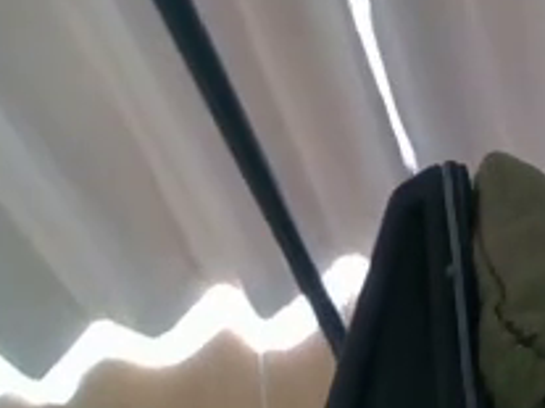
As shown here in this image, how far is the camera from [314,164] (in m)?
1.033

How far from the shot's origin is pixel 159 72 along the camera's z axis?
908mm

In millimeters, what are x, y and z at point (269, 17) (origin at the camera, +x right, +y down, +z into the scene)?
(1, -190, 885)

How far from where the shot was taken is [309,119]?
3.211ft

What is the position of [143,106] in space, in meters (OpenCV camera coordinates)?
(-0.133, -0.104, 0.945)

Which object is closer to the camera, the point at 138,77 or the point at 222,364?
the point at 138,77

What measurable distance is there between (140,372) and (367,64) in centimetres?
55.8

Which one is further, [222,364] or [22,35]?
[222,364]

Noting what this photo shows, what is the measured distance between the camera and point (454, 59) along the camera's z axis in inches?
36.24

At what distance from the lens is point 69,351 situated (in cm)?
125.6

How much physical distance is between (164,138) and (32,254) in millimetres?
281

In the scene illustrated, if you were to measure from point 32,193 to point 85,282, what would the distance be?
0.170 m

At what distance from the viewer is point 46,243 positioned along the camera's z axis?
1117 millimetres

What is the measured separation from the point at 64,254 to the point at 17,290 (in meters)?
0.098

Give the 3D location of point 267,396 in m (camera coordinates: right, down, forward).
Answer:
(-0.004, 0.247, 1.106)

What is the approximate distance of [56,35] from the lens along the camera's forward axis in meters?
0.903

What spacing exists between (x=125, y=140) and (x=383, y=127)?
0.292 m

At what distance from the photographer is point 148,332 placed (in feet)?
4.018

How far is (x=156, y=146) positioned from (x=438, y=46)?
1.089ft

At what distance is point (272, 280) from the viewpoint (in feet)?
3.750
